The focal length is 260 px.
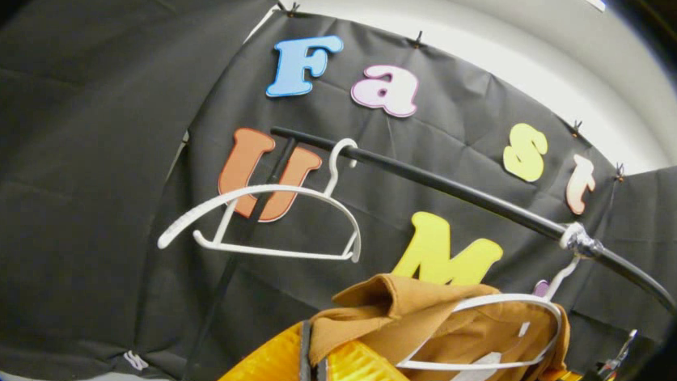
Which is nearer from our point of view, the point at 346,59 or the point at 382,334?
the point at 382,334

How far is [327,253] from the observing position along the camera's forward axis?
720 millimetres

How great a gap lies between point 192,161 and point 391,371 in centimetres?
90.6

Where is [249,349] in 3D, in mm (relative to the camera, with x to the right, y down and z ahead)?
(-300, 621, 699)

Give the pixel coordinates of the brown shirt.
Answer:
(447, 319)

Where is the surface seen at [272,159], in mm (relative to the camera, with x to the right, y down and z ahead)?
(-201, -110, 779)

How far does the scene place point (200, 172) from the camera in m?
0.783

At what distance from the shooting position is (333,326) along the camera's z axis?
0.119m

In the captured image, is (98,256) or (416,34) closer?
(98,256)

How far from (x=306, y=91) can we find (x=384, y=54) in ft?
1.124

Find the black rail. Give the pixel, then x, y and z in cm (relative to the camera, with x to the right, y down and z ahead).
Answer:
[463, 193], at (12.8, 0.2, 24.2)

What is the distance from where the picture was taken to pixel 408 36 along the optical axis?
0.850 meters

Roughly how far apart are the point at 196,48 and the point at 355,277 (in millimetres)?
1000

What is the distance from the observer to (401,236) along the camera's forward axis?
70.5 centimetres

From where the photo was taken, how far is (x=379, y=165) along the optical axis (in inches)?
11.86

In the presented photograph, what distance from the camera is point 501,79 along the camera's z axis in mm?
734

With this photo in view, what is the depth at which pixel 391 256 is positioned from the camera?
70.1cm

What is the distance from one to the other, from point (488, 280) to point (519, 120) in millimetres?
612

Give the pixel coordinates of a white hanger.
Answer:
(488, 335)

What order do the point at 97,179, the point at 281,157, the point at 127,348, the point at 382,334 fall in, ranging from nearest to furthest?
the point at 382,334 → the point at 281,157 → the point at 97,179 → the point at 127,348
